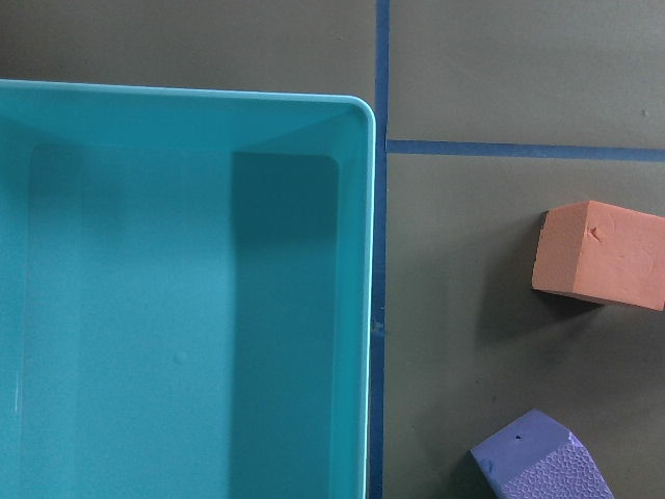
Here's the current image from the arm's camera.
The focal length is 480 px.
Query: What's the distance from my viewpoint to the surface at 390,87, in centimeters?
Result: 36.6
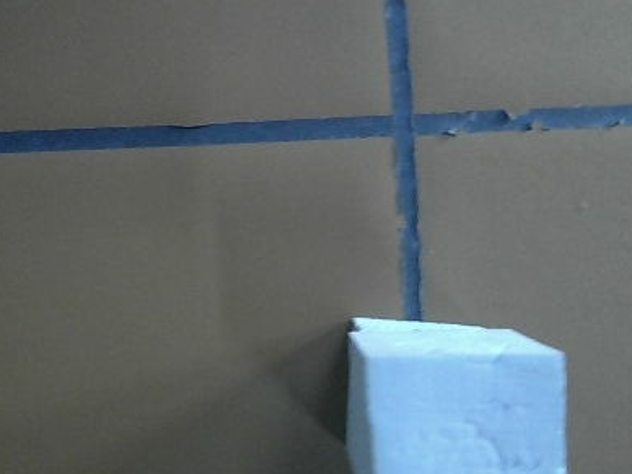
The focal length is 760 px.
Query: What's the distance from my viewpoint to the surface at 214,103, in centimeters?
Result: 36.1
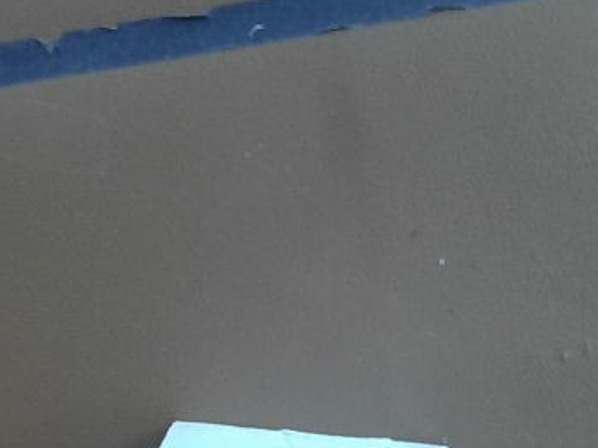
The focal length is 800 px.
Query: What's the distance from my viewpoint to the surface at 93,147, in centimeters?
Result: 17.6
